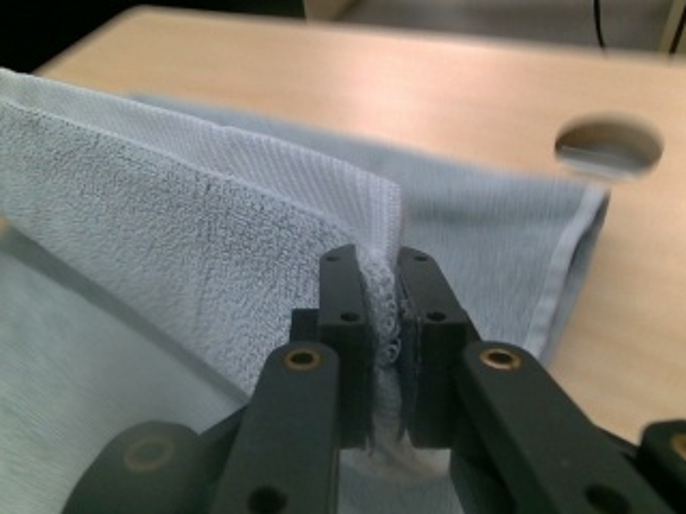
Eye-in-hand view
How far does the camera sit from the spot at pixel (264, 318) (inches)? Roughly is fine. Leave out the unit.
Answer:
5
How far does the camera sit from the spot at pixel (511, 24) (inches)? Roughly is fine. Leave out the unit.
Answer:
59
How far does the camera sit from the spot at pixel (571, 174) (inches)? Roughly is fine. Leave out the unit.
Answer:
9
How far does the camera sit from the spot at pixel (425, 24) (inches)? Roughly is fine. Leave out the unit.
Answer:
65
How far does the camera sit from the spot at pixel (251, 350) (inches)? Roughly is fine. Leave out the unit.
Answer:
6
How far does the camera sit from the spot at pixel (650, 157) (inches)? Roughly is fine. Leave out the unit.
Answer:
9
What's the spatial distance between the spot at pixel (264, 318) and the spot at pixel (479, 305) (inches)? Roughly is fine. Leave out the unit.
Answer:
4
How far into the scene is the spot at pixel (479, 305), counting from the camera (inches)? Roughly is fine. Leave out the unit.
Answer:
8
